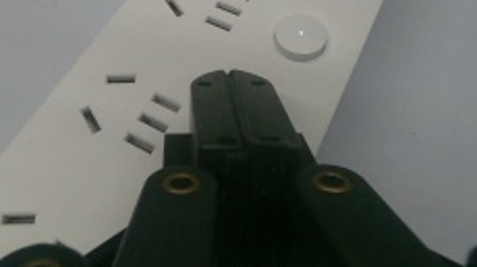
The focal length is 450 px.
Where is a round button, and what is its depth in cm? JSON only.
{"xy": [299, 36], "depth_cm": 12.3}
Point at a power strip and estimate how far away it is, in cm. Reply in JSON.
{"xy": [256, 1], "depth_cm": 13.3}
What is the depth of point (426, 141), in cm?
14.1
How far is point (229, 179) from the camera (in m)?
0.074
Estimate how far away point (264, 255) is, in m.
0.077
